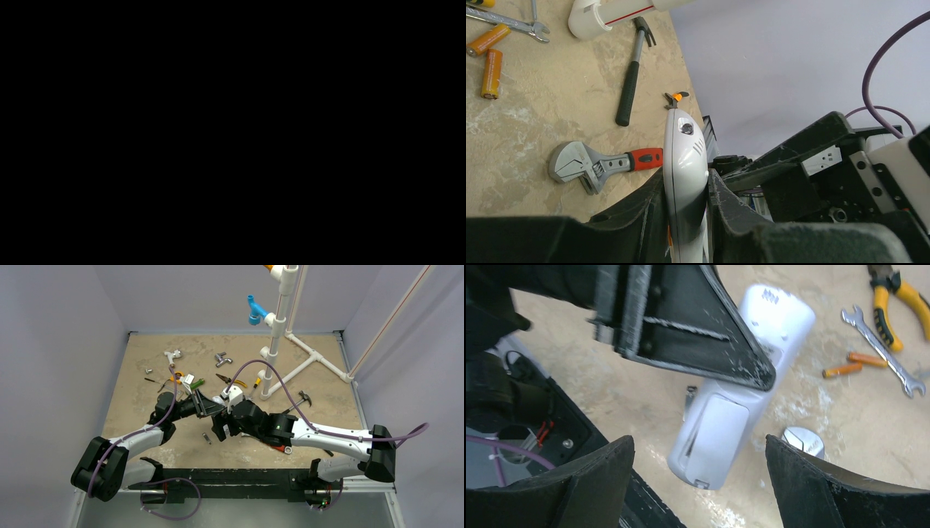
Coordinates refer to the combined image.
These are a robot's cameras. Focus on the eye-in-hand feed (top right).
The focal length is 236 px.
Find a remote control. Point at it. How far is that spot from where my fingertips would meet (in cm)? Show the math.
Where the fingertips would meet: at (688, 172), depth ≈ 14.8 cm
Remote control: at (685, 159), depth ≈ 10.0 cm
Ahead = object depth - fingertip depth = 10.0 - 14.8 = -4.8 cm
Right of the fingertips ≈ 0.1 cm
Down from the fingertips ≈ -1.3 cm
Distance = sqrt(ahead^2 + right^2 + down^2) = sqrt((-4.8)^2 + 0.1^2 + (-1.3)^2) = 5.0 cm
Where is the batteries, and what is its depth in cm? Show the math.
Pixel: (490, 57)
Opposite edges: (489, 99), (494, 49)
Size in pixels = sqrt((494 - 489)^2 + (99 - 49)^2) = 50 px
True size ≈ 4.4 cm
Distance = focal length * true size / size in pixels = 236 * 4.4 / 50 = 20.8 cm
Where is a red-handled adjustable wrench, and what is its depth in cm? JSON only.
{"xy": [603, 163], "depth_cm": 29.7}
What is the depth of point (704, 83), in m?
0.772
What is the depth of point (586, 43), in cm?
32.3
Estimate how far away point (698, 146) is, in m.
0.106
